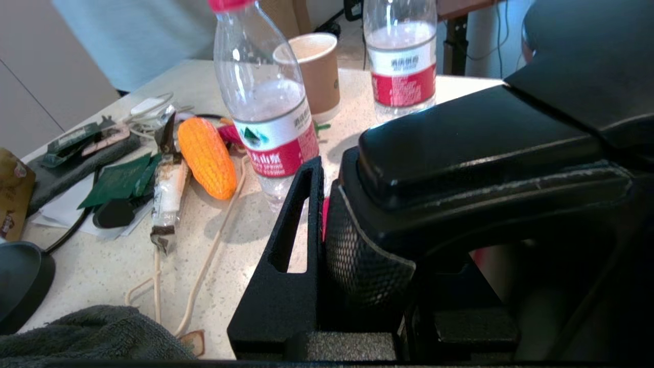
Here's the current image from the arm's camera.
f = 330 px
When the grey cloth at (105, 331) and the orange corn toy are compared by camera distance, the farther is the orange corn toy.
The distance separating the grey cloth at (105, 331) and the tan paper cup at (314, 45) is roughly 366 millimeters.
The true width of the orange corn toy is 45 millimeters.
